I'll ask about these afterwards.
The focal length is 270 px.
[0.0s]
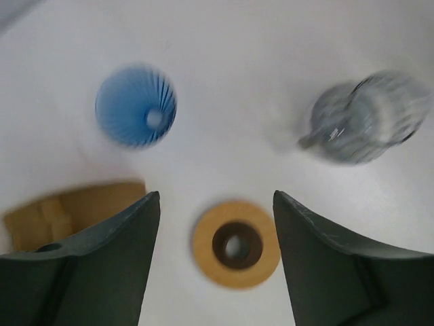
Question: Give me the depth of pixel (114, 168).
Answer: 377 millimetres

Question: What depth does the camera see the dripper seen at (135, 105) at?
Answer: 330 millimetres

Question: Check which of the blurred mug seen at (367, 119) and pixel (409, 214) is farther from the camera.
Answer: pixel (409, 214)

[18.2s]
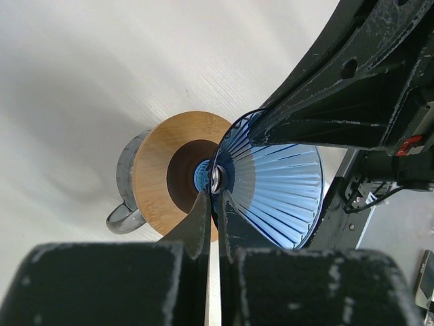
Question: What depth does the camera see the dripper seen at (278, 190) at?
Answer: 193 millimetres

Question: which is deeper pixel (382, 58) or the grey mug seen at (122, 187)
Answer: the grey mug seen at (122, 187)

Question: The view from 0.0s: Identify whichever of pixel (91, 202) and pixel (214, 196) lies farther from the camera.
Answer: pixel (214, 196)

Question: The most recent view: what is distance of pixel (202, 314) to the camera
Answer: 68 millimetres

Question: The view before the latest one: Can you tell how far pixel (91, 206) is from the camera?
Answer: 294 millimetres

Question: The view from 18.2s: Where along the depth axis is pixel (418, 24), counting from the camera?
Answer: 97 millimetres

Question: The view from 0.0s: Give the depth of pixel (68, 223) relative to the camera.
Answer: 276 millimetres

